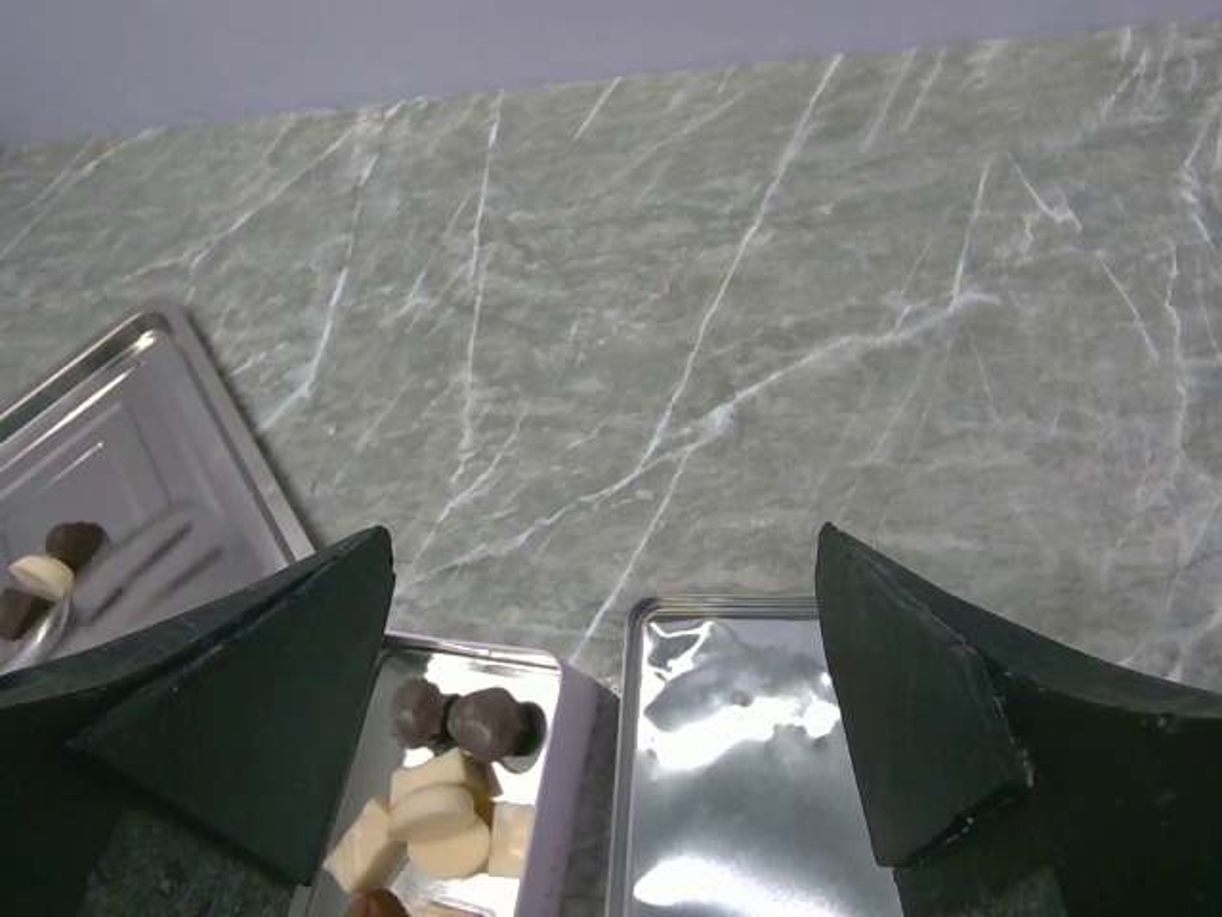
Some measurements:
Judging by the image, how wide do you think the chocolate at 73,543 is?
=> 2.8 cm or so.
